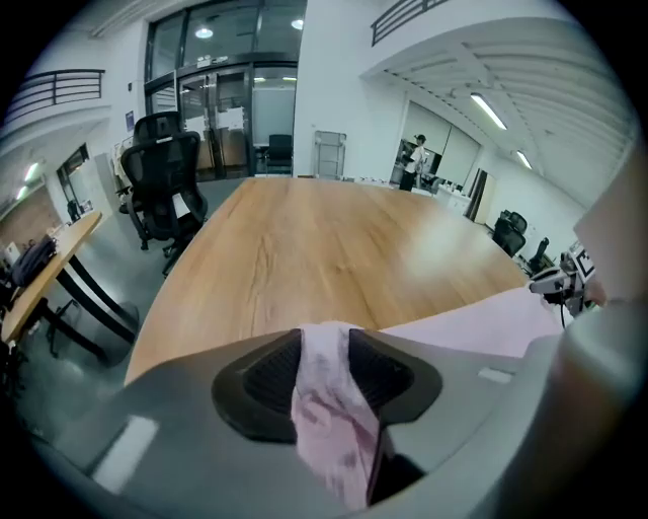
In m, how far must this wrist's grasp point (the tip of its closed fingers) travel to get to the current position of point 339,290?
0.09

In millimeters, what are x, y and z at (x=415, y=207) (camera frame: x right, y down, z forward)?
(361, -190, 521)

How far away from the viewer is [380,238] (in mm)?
311

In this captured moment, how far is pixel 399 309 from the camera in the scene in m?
0.18

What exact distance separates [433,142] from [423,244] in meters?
4.87

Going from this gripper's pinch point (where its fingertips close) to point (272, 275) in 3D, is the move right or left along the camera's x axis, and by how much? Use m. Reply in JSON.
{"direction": "left", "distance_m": 0.077}

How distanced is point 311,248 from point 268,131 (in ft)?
12.30

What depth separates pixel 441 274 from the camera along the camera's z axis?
24.4 centimetres

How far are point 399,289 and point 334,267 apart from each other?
0.342ft

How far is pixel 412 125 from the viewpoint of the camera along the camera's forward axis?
104.74 inches

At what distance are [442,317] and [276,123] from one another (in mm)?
3926

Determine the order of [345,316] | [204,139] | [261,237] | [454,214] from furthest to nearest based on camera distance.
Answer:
1. [204,139]
2. [454,214]
3. [261,237]
4. [345,316]

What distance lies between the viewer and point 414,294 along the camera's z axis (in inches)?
8.11

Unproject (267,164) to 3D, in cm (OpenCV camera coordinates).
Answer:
(-106.0, -180.2, 264.6)

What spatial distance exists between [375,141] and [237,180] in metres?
3.23

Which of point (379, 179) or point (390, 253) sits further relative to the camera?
point (379, 179)

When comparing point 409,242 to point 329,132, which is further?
point 329,132

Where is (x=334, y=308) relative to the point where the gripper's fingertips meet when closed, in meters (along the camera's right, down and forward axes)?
(0.007, 0.010, 0.070)

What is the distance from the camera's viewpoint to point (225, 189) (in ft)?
8.76

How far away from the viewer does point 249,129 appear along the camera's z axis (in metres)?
2.49

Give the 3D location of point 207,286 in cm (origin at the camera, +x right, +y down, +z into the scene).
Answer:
(-15.7, 4.1, 17.9)

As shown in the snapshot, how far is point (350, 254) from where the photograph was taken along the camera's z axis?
0.26m

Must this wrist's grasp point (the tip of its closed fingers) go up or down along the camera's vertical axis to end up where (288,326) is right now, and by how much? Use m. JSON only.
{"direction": "down", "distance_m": 0.024}

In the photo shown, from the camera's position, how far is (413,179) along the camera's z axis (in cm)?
316.9

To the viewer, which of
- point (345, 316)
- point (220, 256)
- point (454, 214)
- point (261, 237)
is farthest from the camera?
point (454, 214)

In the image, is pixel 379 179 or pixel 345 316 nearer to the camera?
pixel 345 316

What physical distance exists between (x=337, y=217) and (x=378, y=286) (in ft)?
0.68
